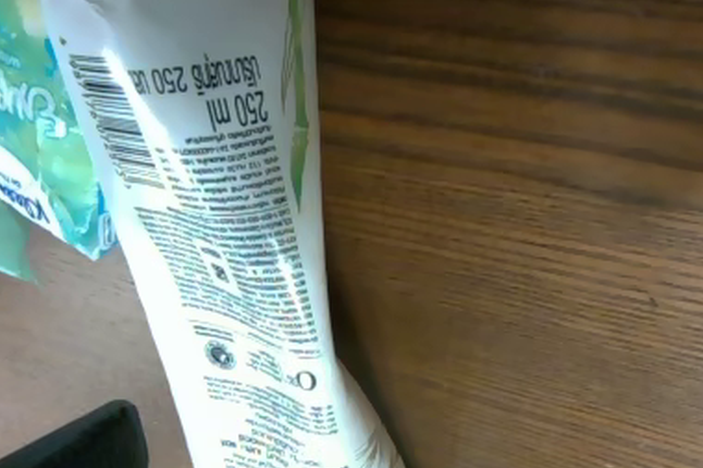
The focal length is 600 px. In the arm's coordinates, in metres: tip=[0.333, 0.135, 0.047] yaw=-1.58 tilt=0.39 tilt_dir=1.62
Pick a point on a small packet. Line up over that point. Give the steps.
Small packet: pixel (19, 141)
Going straight down, the gripper lands at: (528, 273)
Error right in the image ≈ -0.120 m
Error up in the image ≈ 0.026 m
Image right, in the arm's axes = (cos(yaw), sin(yaw)) = (cos(-1.58), sin(-1.58)) = (-0.009, -1.000)
Image up, in the arm's axes = (-sin(yaw), cos(yaw)) = (1.000, -0.009)
Move = error right × image right + error up × image up = -0.120 × (-0.009, -1.000) + 0.026 × (1.000, -0.009) = (0.027, 0.120) m
New position = tip + move = (0.333, 0.135) + (0.027, 0.120) = (0.360, 0.255) m
Length of the move = √(0.027² + 0.120²) = 0.123 m
Lined up before the move (within 0.02 m)? 0.123 ≥ 0.02, so no
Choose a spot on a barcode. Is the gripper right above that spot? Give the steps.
Barcode: pixel (104, 97)
Going straight down, the gripper lands at: (528, 273)
Error right in the image ≈ -0.064 m
Error up in the image ≈ 0.046 m
Image right, in the arm's axes = (cos(yaw), sin(yaw)) = (cos(-1.58), sin(-1.58)) = (-0.009, -1.000)
Image up, in the arm's axes = (-sin(yaw), cos(yaw)) = (1.000, -0.009)
Move = error right × image right + error up × image up = -0.064 × (-0.009, -1.000) + 0.046 × (1.000, -0.009) = (0.047, 0.064) m
New position = tip + move = (0.333, 0.135) + (0.047, 0.064) = (0.380, 0.199) m
Length of the move = √(0.047² + 0.064²) = 0.079 m
Lined up (within 0.02 m)? 0.079 ≥ 0.02, so no
